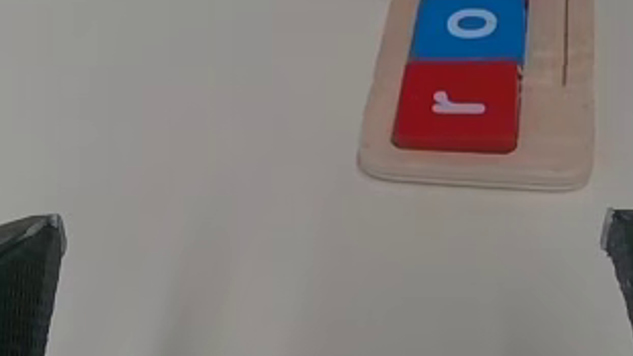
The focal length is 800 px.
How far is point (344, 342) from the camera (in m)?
0.173
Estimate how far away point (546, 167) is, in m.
0.192
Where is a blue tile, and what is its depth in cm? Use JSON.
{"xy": [461, 25], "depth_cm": 22.1}
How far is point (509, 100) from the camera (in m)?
0.199
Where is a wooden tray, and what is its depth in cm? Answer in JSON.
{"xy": [550, 157], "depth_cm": 19.3}
